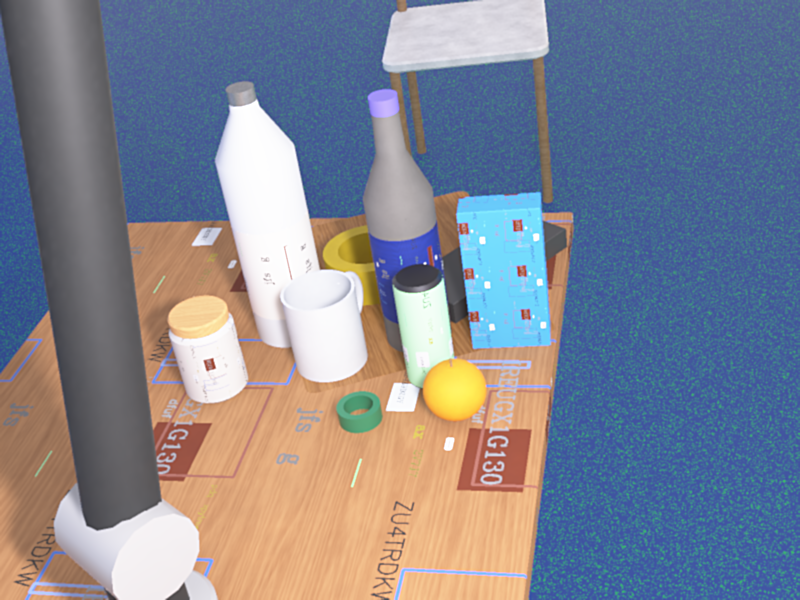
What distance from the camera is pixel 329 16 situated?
186.49 inches

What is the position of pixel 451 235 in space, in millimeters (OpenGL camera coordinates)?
(68, 85, -1501)

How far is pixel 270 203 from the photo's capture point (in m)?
1.233

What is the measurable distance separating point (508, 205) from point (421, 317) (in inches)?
5.86

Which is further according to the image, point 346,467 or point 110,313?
point 346,467

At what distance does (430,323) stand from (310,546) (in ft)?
0.870

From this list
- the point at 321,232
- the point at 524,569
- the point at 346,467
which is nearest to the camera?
the point at 524,569

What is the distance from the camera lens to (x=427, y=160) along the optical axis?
138.08 inches

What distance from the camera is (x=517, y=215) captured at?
1181 mm

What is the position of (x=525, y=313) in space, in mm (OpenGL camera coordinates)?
(138, -15, -1249)

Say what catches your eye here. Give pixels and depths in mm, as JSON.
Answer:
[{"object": "box", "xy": [505, 270], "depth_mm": 1220}]

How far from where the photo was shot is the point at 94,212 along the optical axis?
772mm

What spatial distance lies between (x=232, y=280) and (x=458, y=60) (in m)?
1.641

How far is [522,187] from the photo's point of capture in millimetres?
3281

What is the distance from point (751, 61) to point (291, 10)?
2.013 metres

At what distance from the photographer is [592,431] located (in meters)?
2.364

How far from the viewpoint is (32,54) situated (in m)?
0.719

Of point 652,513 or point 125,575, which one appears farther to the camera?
point 652,513
